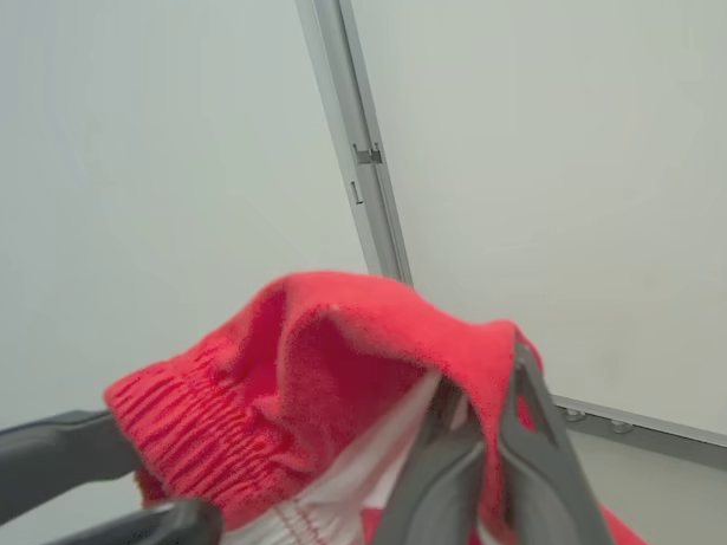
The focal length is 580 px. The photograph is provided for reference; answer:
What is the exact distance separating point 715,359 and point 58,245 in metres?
0.790

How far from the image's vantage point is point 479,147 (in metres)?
0.848

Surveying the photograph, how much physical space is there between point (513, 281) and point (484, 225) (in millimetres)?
101

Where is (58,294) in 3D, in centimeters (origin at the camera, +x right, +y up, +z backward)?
(-32.2, -2.6, -68.4)

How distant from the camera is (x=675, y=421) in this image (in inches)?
29.97

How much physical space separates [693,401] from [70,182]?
2.656 feet

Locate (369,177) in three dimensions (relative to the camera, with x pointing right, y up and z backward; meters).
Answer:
(0.014, 0.159, -1.002)

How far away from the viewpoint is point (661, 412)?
77.4 cm

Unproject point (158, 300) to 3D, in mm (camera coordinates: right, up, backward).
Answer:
(-241, -35, -751)

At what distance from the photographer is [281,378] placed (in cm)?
12.8

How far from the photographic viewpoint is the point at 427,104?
2.918 ft

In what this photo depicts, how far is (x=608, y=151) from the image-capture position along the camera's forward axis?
70.4 cm

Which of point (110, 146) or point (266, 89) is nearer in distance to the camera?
point (110, 146)

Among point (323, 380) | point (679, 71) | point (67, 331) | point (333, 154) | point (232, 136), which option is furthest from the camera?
point (333, 154)

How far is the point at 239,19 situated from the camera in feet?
2.568

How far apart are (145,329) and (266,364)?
2.134ft

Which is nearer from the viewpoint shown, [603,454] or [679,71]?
[679,71]

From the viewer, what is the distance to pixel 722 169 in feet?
1.996

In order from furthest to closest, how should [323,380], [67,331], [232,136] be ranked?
[232,136] → [67,331] → [323,380]

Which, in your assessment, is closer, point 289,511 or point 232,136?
point 289,511

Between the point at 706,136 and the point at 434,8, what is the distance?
41.2 centimetres

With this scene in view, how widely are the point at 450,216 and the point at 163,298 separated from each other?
439mm

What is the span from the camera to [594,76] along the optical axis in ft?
2.243
